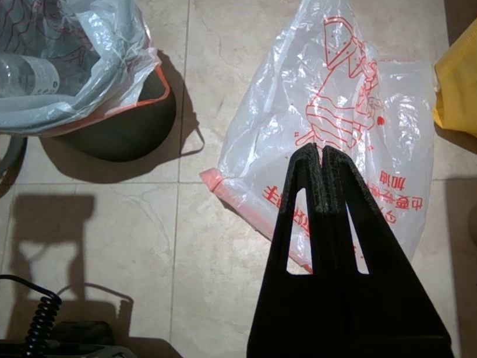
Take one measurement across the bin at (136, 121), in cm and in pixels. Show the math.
True size ≈ 17.6 cm
Endpoints: (89, 155), (174, 95)
Size in the image = sqrt((174 - 89)^2 + (155 - 95)^2) = 104 px
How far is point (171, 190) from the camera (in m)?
0.677
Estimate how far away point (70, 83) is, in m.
0.569
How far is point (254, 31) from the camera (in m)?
0.729
